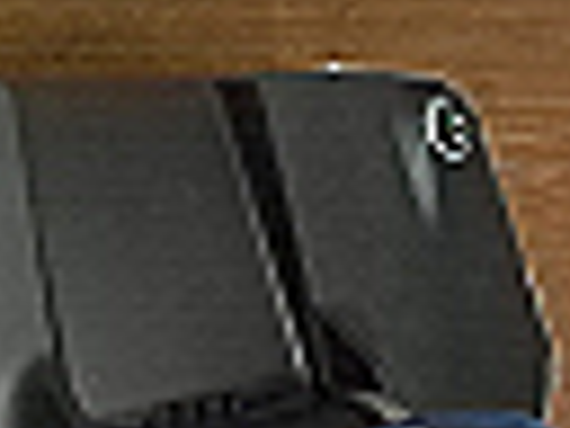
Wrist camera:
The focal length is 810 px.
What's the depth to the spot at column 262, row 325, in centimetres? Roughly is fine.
59 cm.

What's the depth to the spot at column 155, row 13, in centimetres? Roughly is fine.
85 cm.

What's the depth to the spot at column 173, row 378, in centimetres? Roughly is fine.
54 cm.

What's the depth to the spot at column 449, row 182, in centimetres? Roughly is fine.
70 cm.

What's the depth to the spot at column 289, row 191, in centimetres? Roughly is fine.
60 cm.

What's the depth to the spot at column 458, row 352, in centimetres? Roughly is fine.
66 cm.

